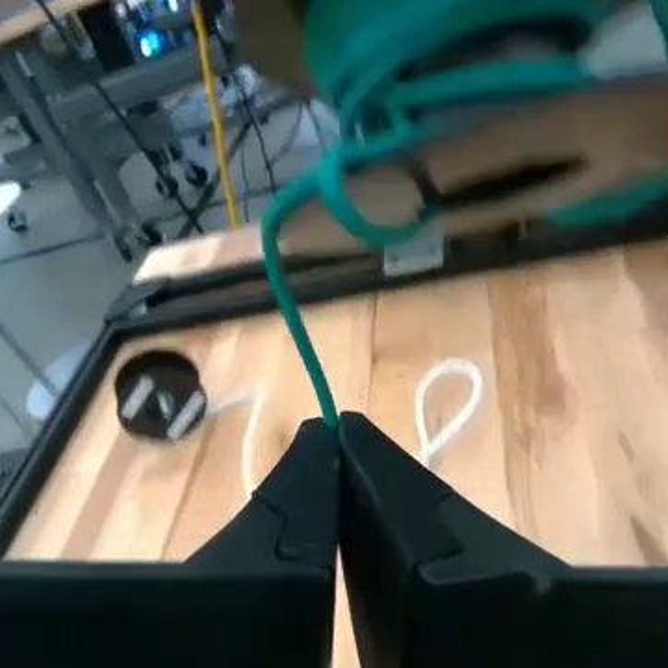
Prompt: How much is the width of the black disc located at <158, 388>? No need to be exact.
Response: I'd estimate 6 cm.

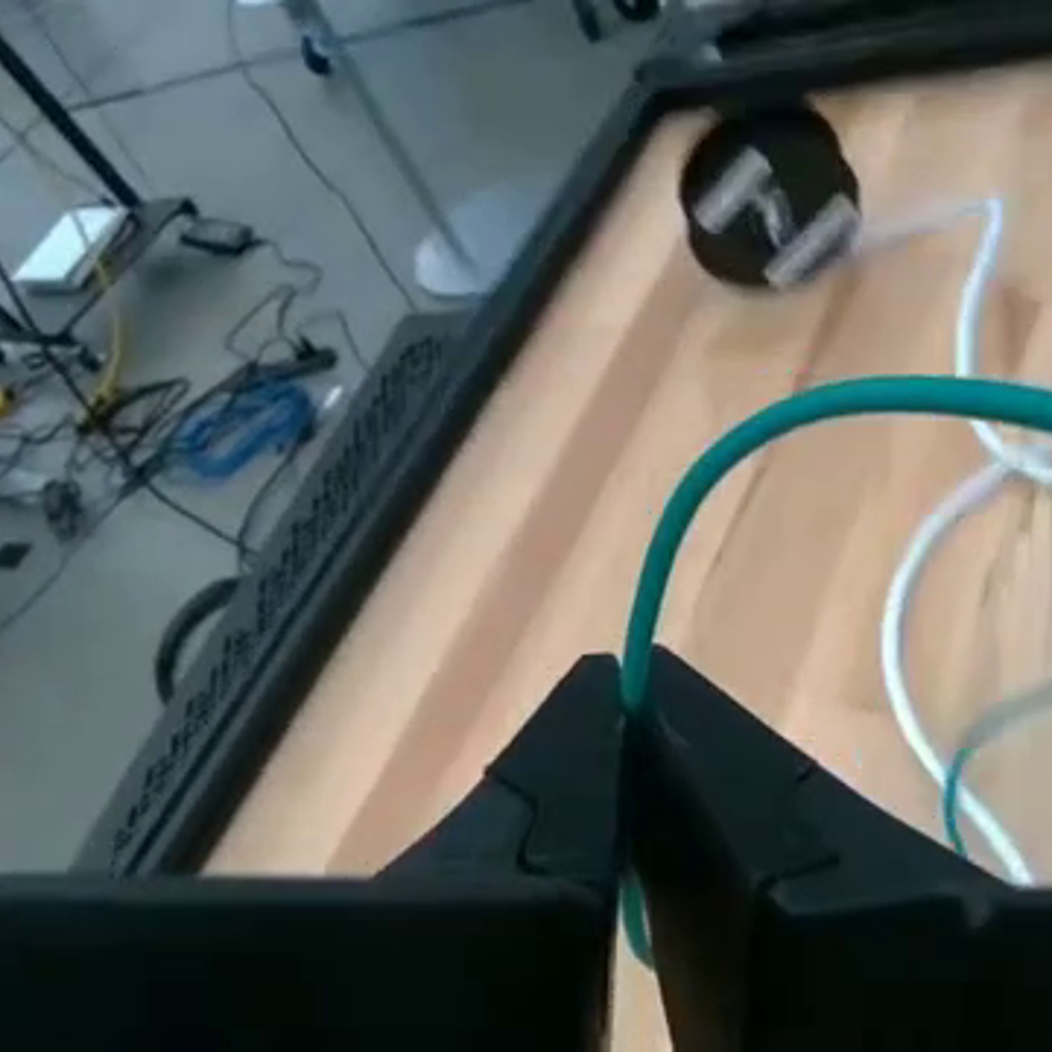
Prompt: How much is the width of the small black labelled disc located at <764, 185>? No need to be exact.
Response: I'd estimate 7 cm.

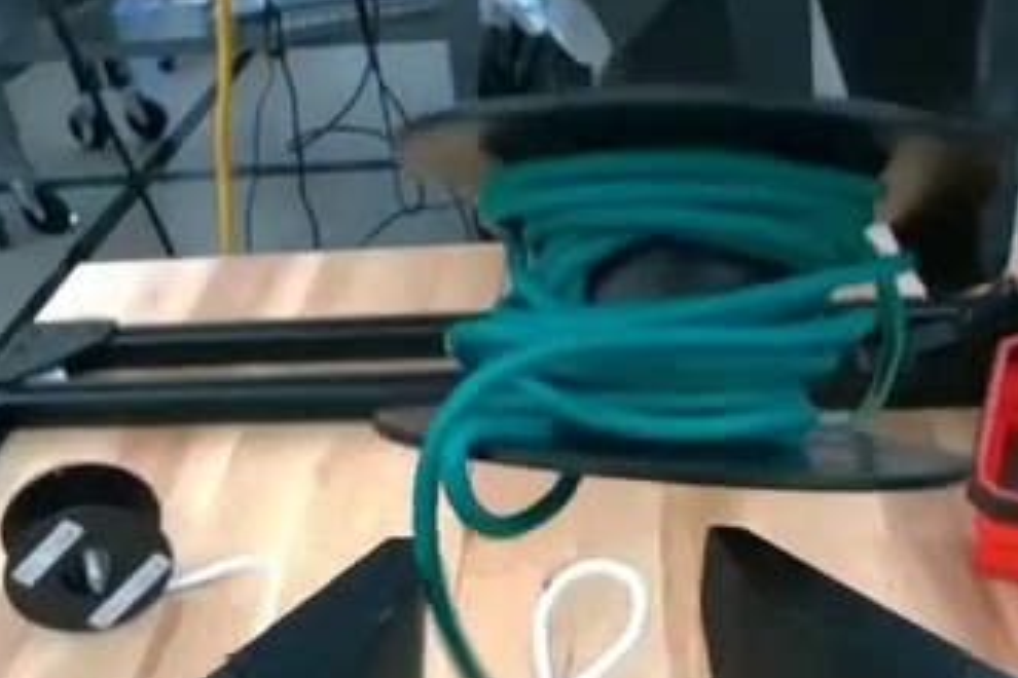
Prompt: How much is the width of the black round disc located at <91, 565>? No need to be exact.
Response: I'd estimate 7 cm.

